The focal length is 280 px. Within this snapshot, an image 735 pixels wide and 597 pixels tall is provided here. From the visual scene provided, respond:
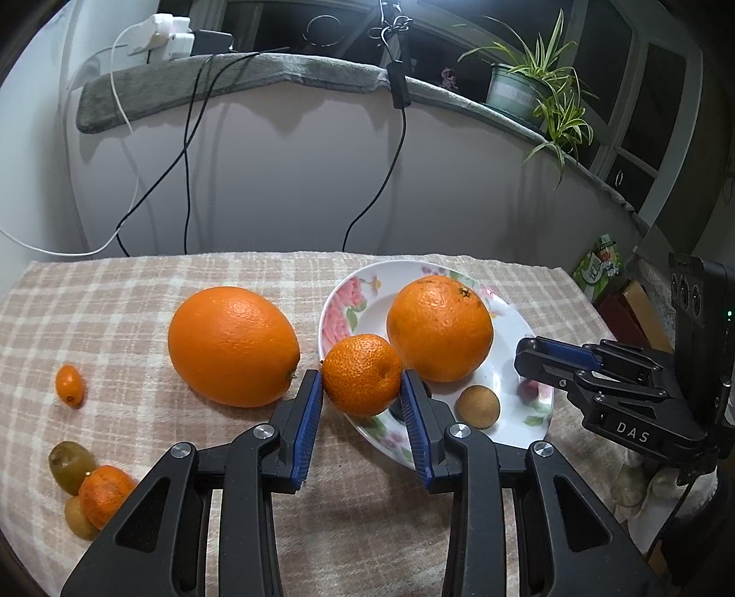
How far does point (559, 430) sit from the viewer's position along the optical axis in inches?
7.14

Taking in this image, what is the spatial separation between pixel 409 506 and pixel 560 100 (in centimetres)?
54.3

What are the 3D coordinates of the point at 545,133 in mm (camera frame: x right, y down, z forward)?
(351, -330, 382)

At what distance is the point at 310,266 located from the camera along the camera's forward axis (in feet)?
0.845

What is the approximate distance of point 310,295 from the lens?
0.760ft

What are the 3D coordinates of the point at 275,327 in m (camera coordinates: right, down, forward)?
(-0.043, 0.011, 0.135)

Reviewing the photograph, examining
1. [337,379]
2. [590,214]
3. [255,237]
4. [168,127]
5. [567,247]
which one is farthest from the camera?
[567,247]

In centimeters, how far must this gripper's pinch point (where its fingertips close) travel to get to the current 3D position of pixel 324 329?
4.7

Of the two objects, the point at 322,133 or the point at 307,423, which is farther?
the point at 322,133

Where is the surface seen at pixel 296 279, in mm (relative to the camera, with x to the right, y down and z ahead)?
(-57, -23, 242)

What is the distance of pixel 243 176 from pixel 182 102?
0.143 metres

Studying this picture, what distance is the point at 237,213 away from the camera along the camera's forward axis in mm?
372

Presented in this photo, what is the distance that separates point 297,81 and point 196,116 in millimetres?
136

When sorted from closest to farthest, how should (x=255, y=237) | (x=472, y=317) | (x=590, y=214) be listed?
(x=472, y=317) → (x=255, y=237) → (x=590, y=214)

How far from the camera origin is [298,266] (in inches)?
10.02

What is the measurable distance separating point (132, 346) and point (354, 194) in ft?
1.148

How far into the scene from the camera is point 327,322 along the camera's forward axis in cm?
17.2

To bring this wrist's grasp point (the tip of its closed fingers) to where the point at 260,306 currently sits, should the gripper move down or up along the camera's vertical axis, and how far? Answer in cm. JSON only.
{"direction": "up", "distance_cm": 3.4}

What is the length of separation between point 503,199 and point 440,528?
1.712 ft

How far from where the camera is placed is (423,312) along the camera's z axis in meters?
0.163

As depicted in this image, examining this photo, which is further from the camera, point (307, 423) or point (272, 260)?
point (272, 260)

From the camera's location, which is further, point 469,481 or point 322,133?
point 322,133

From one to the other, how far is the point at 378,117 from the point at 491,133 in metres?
0.190

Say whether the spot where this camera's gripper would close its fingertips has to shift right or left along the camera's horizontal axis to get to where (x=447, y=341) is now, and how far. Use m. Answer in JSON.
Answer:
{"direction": "right", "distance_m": 0.049}

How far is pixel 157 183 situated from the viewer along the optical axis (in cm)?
23.5

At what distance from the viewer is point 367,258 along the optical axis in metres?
0.291

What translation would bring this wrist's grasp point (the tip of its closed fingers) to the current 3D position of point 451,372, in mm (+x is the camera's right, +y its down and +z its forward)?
(55, 6, 33)
